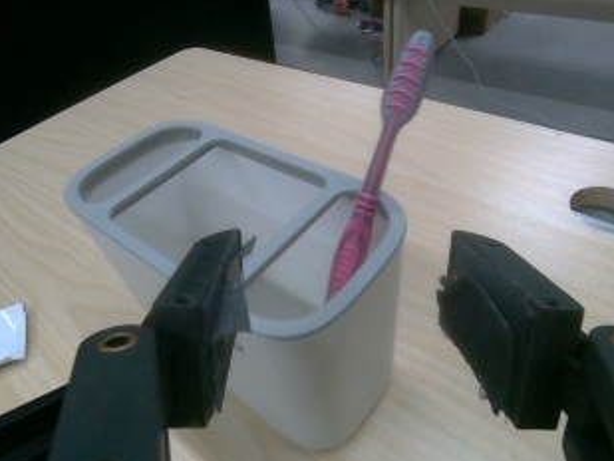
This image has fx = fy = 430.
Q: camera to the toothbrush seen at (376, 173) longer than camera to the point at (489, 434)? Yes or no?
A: no
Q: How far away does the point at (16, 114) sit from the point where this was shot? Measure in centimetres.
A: about 84.9 centimetres
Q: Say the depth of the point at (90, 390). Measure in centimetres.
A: about 5.6 centimetres
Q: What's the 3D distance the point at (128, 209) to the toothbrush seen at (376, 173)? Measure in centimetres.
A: about 10.9 centimetres
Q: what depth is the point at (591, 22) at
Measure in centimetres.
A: about 195.9 centimetres
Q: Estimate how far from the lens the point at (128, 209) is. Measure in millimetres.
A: about 190 millimetres
